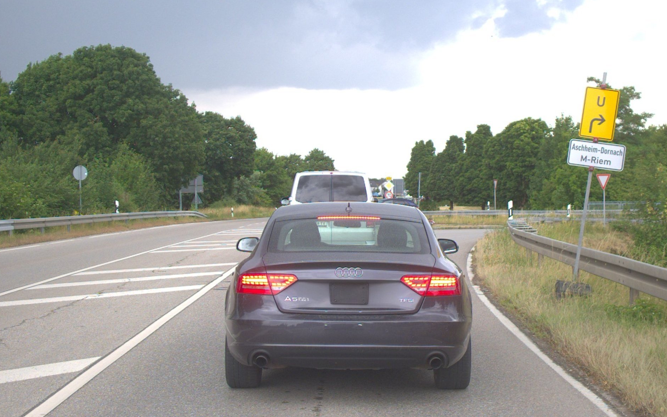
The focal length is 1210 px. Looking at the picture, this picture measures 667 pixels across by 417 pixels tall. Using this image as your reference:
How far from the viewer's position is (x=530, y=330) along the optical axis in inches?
518

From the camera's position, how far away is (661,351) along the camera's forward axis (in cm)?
966

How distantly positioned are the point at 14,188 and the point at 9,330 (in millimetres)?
28627

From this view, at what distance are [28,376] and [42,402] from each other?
1207 millimetres

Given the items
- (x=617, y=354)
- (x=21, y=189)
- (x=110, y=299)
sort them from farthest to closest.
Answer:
(x=21, y=189) > (x=110, y=299) > (x=617, y=354)

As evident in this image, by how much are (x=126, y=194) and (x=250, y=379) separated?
54.1 m

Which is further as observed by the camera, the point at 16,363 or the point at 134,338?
the point at 134,338

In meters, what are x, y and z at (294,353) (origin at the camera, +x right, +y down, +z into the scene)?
(-0.25, 0.94, 7.95)

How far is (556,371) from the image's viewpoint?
10231 mm

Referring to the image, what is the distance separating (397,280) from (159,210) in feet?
208

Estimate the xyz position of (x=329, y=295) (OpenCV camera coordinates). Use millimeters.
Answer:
(-25, 577, 8096)

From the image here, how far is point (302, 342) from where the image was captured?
797 centimetres

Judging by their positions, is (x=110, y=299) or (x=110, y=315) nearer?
(x=110, y=315)

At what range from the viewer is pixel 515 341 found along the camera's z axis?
12.1 metres

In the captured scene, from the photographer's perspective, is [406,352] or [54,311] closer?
[406,352]

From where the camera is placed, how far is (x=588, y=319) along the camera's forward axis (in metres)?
12.2

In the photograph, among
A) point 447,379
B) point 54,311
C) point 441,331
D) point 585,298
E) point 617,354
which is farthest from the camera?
point 54,311

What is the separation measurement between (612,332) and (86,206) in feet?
132

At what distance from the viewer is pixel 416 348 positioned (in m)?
7.91

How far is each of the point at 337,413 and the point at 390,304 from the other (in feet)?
2.79

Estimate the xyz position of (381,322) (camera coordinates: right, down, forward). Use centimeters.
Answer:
(32, 74, 797)

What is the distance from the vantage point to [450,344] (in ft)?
26.1

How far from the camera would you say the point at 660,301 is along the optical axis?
13.8 meters
